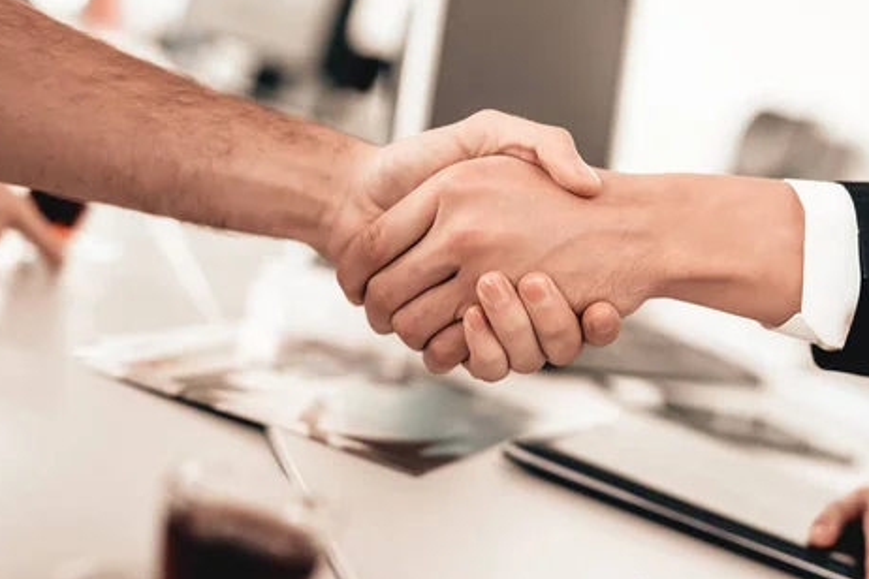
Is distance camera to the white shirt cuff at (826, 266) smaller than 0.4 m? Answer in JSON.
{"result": false}
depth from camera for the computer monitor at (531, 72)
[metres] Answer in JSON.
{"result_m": 1.042}
